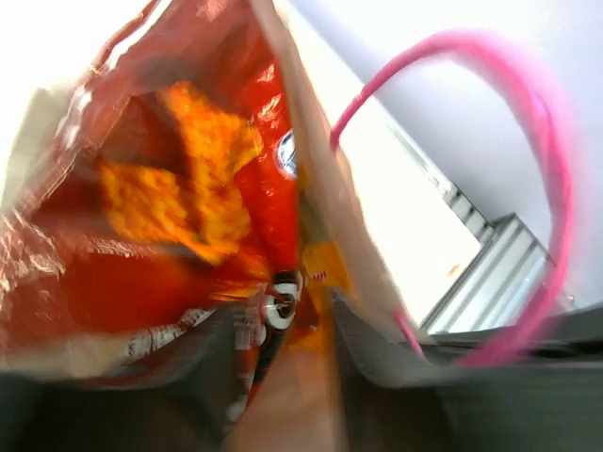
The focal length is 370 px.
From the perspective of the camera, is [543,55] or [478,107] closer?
[543,55]

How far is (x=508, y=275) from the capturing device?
48.8 centimetres

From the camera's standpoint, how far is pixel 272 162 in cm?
13.4

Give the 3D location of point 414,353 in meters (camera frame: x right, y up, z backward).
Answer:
(0.024, -0.028, -0.081)

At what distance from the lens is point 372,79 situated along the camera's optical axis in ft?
1.655

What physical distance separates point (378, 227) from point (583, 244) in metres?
0.268

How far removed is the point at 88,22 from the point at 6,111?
132 millimetres

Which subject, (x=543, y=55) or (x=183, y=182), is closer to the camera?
(x=183, y=182)

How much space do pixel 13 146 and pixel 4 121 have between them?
28mm

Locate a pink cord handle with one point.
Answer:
[551,141]

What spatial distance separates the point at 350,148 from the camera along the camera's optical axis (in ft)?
1.515

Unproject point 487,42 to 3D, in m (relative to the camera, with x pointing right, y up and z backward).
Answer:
(0.188, 0.194, -0.379)

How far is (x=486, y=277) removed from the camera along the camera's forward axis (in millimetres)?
477

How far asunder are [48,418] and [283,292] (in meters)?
0.098

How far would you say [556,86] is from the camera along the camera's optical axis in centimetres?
36.2

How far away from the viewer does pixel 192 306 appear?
122 millimetres

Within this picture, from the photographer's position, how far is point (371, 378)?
65 mm

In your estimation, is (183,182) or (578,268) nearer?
(183,182)
